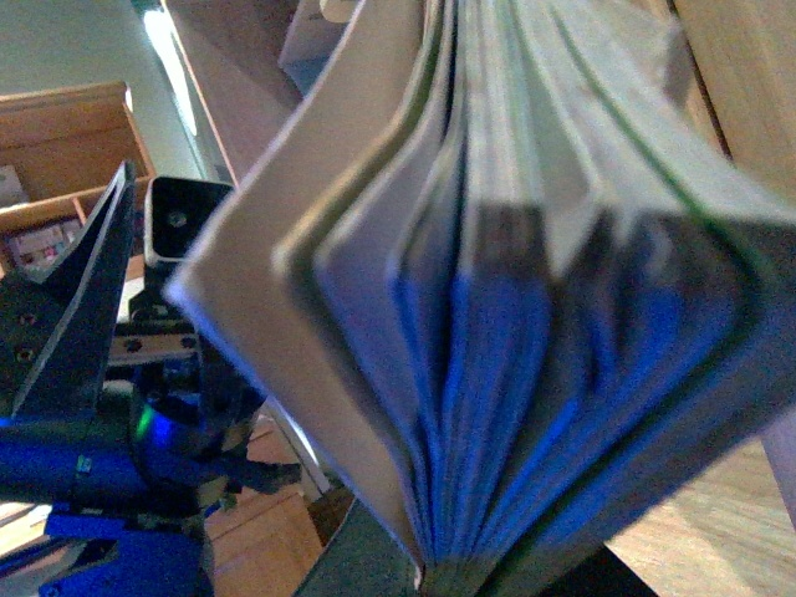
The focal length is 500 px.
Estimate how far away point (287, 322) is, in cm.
6.0
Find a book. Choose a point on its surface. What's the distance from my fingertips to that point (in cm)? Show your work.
Where the fingertips would meet: at (437, 415), depth ≈ 10.0 cm
Book: at (513, 299), depth ≈ 5.9 cm
Ahead = object depth - fingertip depth = 5.9 - 10.0 = -4.1 cm
Right of the fingertips ≈ 0.6 cm
Down from the fingertips ≈ -2.3 cm
Distance = √(ahead² + right² + down²) = √((-4.1)² + 0.6² + (-2.3)²) = 4.7 cm
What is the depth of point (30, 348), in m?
0.171
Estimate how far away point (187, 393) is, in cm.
21.8
